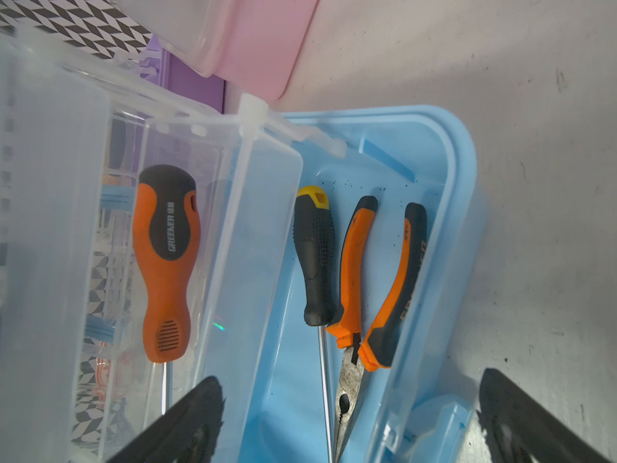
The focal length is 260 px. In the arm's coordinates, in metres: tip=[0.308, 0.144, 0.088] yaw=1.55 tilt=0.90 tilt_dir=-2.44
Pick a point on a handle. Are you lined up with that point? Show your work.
Handle: at (166, 232)
Spot straight below the gripper: (414, 347)
Error right in the picture ≈ -0.078 m
Error up in the picture ≈ 0.056 m
Picture right, in the arm's axes = (cos(yaw), sin(yaw)) = (cos(1.55), sin(1.55)) = (0.021, 1.000)
Picture up, in the arm's axes = (-sin(yaw), cos(yaw)) = (-1.000, 0.021)
Move = error right * picture right + error up * picture up = -0.078 * (0.021, 1.000) + 0.056 * (-1.000, 0.021) = (-0.058, -0.077) m
Target = tip + move = (0.308, 0.144) + (-0.058, -0.077) = (0.250, 0.067) m
Distance to move = sqrt((-0.058)^2 + (-0.077)^2) = 0.096 m
Lined up (within 0.02 m)? 0.096 >= 0.02, so no
